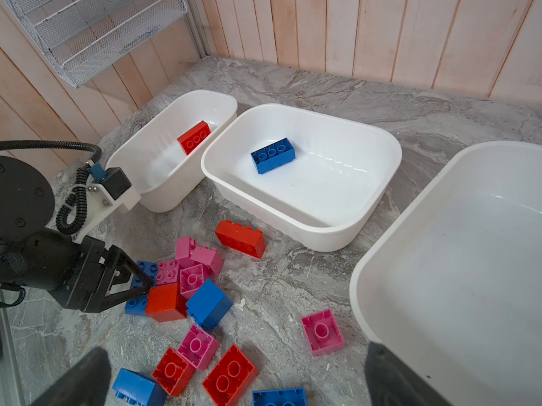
<question>I want to add a text label beside the pink square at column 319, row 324 on its side away from the gripper. Should it go to the left or right of the pink square?
1: right
2: left</question>
<answer>1</answer>
<question>If a tool must reach the pink brick at column 198, row 347 from the side not facing the pink square, is that left or right, from the camera's view?
1: left
2: right</question>
<answer>1</answer>
